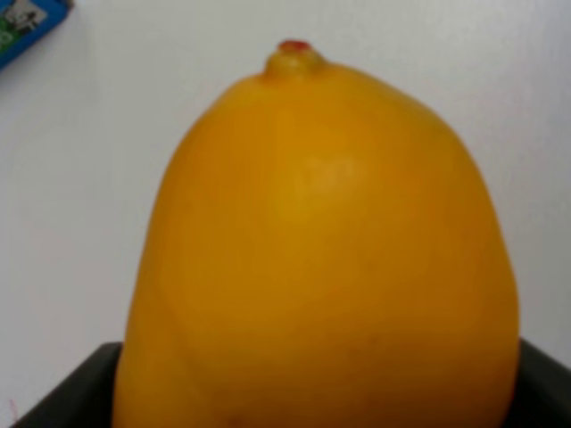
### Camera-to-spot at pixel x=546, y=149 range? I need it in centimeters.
14.5 centimeters

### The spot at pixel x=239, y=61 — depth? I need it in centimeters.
16.1 centimeters

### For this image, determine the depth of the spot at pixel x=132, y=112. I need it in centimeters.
16.6 centimeters

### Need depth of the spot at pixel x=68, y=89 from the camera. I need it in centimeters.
17.1 centimeters

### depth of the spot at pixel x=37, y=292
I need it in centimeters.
16.9 centimeters

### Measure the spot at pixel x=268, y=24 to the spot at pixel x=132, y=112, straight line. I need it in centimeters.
4.9 centimeters

